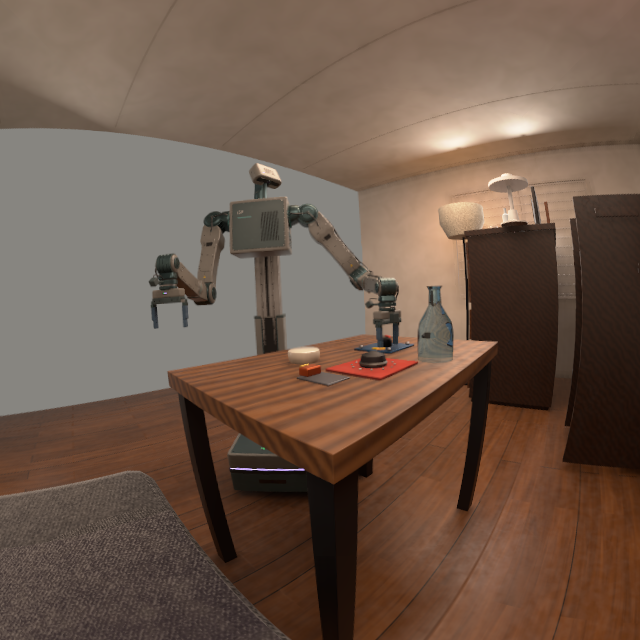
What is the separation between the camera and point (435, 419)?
7.226ft

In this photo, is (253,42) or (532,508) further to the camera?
(253,42)

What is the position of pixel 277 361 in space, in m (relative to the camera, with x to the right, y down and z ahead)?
(-0.139, 0.136, 0.971)

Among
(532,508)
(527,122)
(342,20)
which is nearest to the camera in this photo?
(532,508)

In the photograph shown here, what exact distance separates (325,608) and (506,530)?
3.074 feet

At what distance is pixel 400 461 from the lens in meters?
1.65

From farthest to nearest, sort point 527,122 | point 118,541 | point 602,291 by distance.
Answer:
point 527,122 → point 602,291 → point 118,541

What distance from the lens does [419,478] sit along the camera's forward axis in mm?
1436

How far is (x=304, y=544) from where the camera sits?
100.7 cm

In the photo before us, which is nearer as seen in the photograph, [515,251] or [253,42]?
[253,42]

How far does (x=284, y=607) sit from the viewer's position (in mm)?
672

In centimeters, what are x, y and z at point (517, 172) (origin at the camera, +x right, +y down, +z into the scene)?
(239.2, -178.6, 278.7)

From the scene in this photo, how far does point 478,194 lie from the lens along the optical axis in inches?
126.08

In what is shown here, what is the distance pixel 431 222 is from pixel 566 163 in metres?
2.02

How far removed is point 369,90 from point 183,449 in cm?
310.0

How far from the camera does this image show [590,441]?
42.26 inches

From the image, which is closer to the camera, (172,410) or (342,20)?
(342,20)

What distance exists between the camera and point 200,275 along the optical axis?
4.245 feet

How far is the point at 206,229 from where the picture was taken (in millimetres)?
1377

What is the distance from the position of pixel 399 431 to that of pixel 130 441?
224.0 centimetres

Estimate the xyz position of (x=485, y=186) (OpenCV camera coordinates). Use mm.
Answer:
(2073, -1672, 3117)

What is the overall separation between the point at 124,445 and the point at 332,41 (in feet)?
10.46

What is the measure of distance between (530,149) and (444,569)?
3965mm
